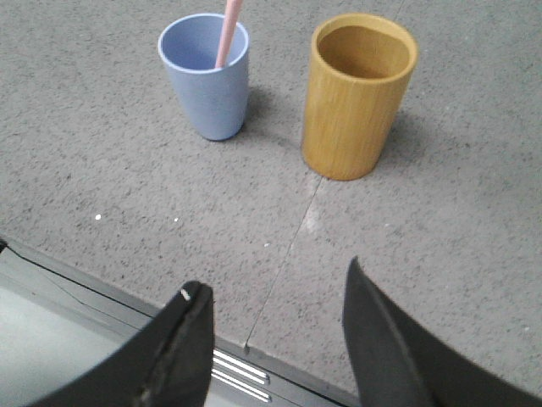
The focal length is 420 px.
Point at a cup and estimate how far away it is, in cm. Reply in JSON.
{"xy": [212, 93], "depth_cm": 36.3}
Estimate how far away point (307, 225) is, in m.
0.387
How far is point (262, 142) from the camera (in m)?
0.439
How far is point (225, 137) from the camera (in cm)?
43.5
